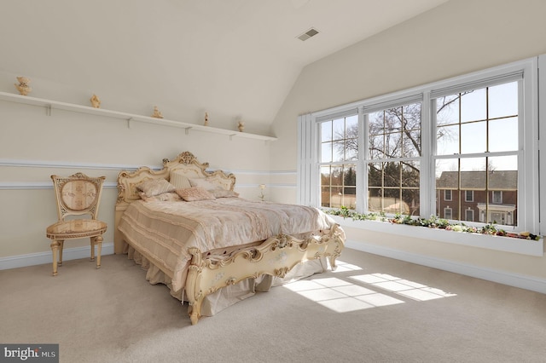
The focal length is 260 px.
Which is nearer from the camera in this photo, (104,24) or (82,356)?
(82,356)

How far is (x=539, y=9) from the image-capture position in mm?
2797

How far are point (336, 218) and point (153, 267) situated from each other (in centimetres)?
308

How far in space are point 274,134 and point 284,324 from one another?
4.66 metres

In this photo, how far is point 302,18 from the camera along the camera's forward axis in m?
3.79

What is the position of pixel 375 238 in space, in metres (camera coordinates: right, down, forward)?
(1.66, 0.92, 4.14)

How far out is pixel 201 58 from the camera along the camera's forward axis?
168 inches

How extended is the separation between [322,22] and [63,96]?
391 cm

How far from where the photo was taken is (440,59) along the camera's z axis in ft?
11.5

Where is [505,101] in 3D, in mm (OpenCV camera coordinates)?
(2816, -966, 3111)

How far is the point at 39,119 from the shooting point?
3438 mm

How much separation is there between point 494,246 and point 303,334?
2.59 m

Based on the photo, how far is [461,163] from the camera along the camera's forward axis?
3457 millimetres

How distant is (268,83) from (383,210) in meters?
3.35

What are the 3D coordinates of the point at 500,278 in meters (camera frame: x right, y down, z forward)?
(2.62, 1.12, 2.96)

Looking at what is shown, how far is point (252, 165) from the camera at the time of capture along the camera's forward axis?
5.93 metres

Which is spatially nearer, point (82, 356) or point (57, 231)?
point (82, 356)

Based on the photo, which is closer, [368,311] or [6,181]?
[368,311]

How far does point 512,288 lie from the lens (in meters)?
2.81

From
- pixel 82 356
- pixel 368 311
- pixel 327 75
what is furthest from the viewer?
pixel 327 75

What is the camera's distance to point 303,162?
5352mm

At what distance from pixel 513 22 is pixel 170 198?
4.92 metres

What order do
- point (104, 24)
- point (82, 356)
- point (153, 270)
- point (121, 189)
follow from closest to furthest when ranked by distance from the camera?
1. point (82, 356)
2. point (153, 270)
3. point (104, 24)
4. point (121, 189)
